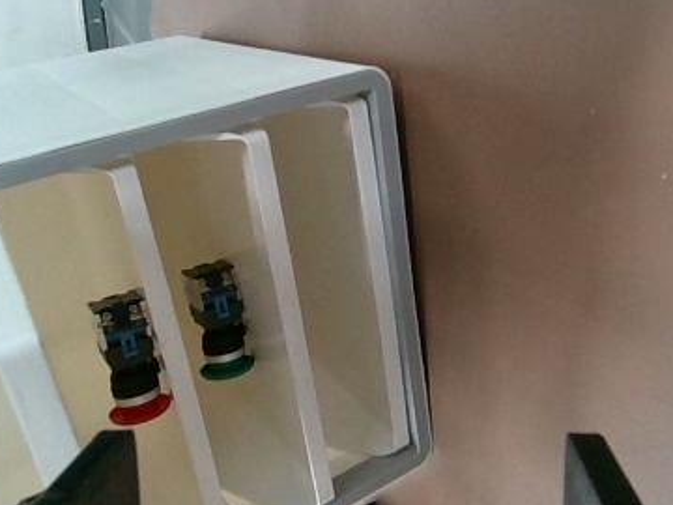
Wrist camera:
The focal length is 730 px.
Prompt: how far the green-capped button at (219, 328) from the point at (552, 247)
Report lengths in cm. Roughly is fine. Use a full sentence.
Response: Measured in 3D, the distance from the green-capped button at (219, 328) to the point at (552, 247) is 26cm.

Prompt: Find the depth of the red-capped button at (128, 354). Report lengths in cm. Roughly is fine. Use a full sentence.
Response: Relative to the camera, the red-capped button at (128, 354) sits at a depth of 46cm.

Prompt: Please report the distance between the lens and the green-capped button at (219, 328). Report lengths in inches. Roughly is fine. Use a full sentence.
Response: Measured from the camera, the green-capped button at (219, 328) is 20in away.

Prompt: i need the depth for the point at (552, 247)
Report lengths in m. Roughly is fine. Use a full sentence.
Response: From the lens, the point at (552, 247) is about 0.34m away.

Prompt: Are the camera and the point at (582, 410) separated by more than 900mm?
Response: no

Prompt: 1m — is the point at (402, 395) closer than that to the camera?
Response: yes

